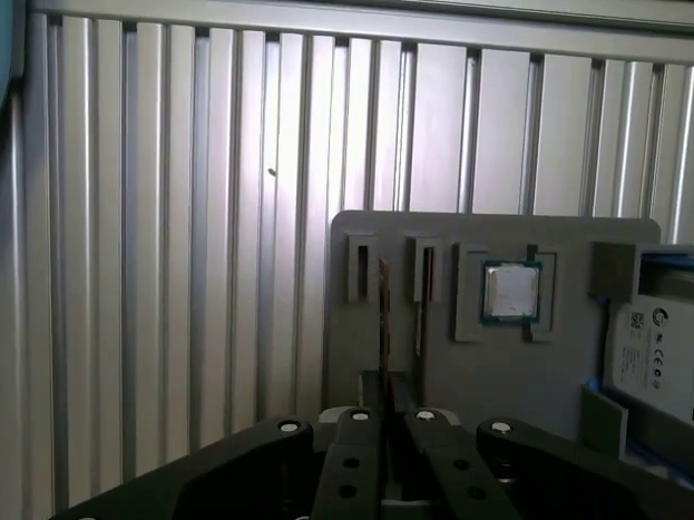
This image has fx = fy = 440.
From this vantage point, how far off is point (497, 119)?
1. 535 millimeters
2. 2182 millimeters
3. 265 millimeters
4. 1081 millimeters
3. 265 millimeters
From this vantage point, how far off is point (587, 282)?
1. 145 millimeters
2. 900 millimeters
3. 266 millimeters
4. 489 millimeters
3. 266 millimeters
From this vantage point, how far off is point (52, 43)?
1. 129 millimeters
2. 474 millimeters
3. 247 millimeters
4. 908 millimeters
3. 247 millimeters
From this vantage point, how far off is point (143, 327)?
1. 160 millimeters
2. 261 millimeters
2. 261 millimeters
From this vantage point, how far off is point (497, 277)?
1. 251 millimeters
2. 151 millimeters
1. 251 millimeters
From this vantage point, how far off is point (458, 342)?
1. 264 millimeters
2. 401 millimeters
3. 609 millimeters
1. 264 millimeters
